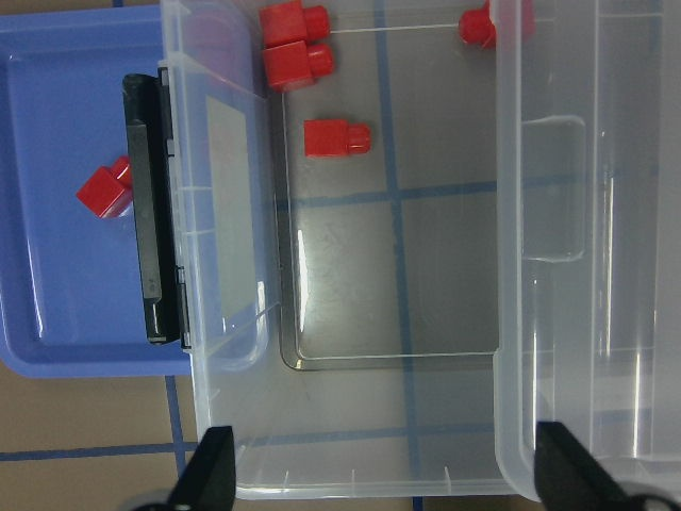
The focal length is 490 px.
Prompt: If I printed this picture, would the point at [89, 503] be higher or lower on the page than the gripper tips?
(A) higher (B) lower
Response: (B) lower

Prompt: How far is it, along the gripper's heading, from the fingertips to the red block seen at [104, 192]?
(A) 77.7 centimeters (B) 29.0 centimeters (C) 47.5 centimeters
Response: (B) 29.0 centimeters

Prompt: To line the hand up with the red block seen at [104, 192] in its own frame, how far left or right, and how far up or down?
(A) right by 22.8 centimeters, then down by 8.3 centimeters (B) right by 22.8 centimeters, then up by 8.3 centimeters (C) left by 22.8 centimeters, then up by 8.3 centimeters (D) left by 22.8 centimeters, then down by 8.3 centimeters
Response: (C) left by 22.8 centimeters, then up by 8.3 centimeters

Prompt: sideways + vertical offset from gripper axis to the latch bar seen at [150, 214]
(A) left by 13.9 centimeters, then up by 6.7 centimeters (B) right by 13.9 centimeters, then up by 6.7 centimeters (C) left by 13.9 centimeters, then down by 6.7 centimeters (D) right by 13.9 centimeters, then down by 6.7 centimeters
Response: (A) left by 13.9 centimeters, then up by 6.7 centimeters

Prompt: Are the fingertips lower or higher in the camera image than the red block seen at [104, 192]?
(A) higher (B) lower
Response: (B) lower

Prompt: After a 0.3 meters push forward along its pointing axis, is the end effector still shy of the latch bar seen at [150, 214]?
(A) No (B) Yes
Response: (A) No

